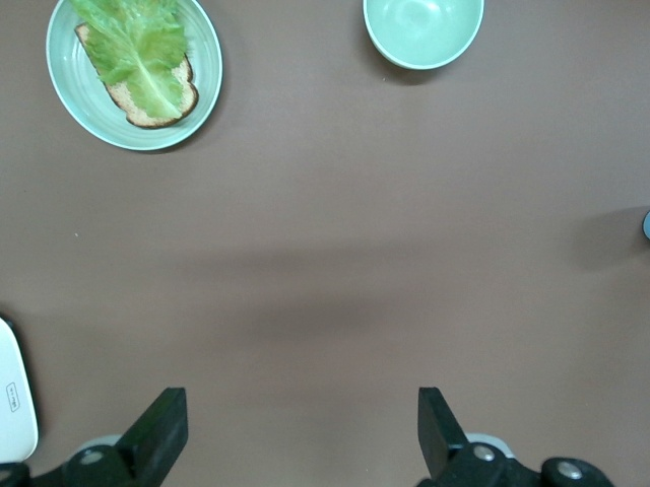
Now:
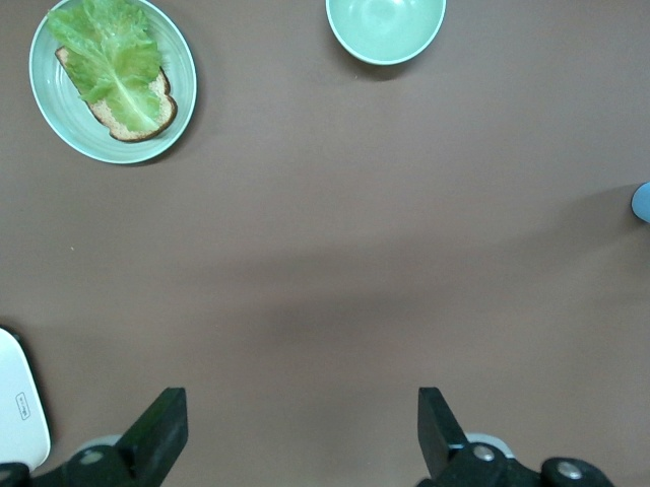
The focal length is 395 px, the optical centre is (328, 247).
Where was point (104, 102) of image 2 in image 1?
[123, 85]
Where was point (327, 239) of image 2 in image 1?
[342, 242]
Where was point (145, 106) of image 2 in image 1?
[167, 92]
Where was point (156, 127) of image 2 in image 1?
[179, 115]
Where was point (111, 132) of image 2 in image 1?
[128, 116]
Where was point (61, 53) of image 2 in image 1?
[81, 30]
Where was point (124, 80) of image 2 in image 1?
[147, 64]
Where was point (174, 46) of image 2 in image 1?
[200, 32]
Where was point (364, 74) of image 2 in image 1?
[392, 77]
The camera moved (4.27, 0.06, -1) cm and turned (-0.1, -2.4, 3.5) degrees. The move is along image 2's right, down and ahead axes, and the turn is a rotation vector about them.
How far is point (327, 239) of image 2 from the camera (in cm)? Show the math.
In image 1: (342, 242)
Lens distortion: small
Corrected for the turn = (342, 242) rotated by (0.1, 2.4, -3.5) degrees = (358, 240)
Shift in x = 358 − 327 = 31 px
Pixels from centre = 358 − 328 = 30 px
Depth = (focal length × move right − pixels from centre × move ahead) ÷ shift = (395 × 4.27 − 30 × (-1)) ÷ 31 = (1686.65 − (-30)) ÷ 31 = 1716.65 ÷ 31 = 55.4 cm
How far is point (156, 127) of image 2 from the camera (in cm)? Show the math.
In image 1: (179, 115)
Lens distortion: small
Corrected for the turn = (179, 115) rotated by (0.1, 2.4, -3.5) degrees = (190, 125)
Shift in x = 190 − 156 = 34 px
Pixels from centre = 190 − 328 = -138 px
Depth = (focal length × move right − pixels from centre × move ahead) ÷ shift = (395 × 4.27 − (-138) × (-1)) ÷ 34 = (1686.65 − 138) ÷ 34 = 1548.65 ÷ 34 = 45.5 cm
